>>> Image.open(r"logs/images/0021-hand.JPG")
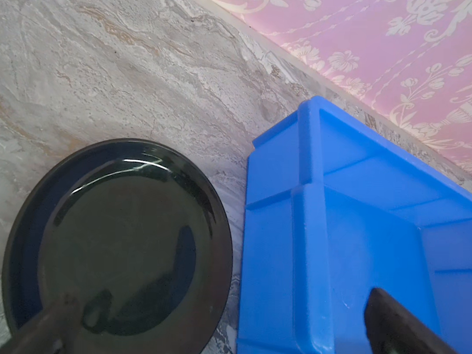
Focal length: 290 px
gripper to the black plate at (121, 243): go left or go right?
Left
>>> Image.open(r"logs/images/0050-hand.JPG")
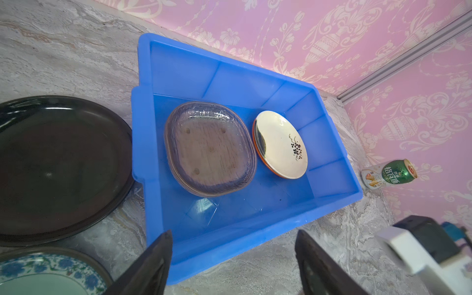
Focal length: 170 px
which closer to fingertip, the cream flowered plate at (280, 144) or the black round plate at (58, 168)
The black round plate
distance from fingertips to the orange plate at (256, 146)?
0.230 m
